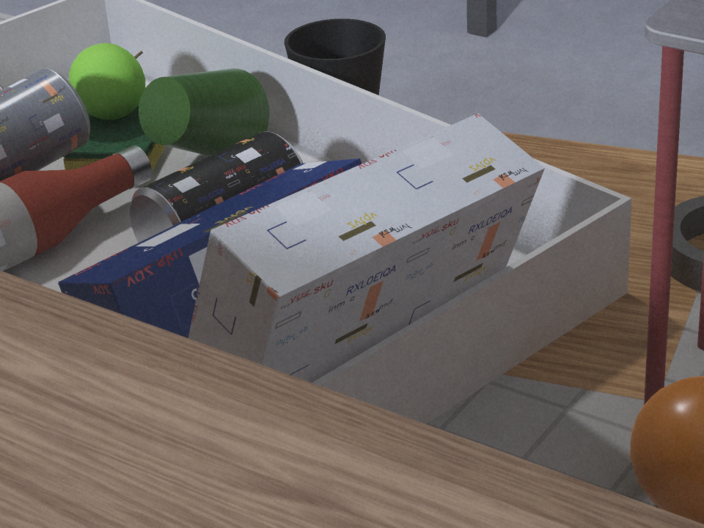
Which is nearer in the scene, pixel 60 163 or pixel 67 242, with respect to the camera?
pixel 67 242

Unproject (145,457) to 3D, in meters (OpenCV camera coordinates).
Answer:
(-0.072, 0.067, 0.547)

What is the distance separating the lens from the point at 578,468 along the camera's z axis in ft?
3.049

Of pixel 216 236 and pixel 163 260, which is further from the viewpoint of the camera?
pixel 163 260

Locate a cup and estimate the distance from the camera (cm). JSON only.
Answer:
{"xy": [204, 110], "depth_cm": 120.0}

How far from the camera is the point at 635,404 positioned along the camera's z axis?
979 mm

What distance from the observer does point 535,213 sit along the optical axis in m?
1.114

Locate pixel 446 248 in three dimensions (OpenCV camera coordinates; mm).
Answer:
(54, -9, 905)

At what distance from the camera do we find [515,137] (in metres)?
1.290

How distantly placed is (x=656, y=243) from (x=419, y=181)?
0.141 metres

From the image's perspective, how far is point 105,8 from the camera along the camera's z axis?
143.3cm

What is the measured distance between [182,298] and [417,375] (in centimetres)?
15.8

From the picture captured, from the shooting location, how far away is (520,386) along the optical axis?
1002 mm

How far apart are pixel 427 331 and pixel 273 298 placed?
0.523ft

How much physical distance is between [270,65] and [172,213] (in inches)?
9.08

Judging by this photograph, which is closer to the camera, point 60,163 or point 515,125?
point 60,163

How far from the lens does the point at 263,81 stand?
129.6cm

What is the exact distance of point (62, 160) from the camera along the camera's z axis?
4.248 ft
